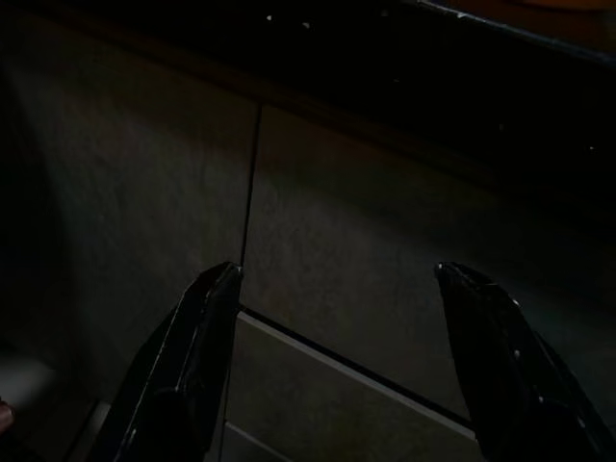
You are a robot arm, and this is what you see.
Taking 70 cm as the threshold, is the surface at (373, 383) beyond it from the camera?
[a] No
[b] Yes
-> [a] No
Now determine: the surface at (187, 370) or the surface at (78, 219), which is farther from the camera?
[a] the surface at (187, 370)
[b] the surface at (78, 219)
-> [b] the surface at (78, 219)
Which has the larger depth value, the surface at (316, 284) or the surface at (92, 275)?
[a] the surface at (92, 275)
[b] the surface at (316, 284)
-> [a] the surface at (92, 275)
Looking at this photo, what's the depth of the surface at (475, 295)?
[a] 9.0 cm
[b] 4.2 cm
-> [a] 9.0 cm
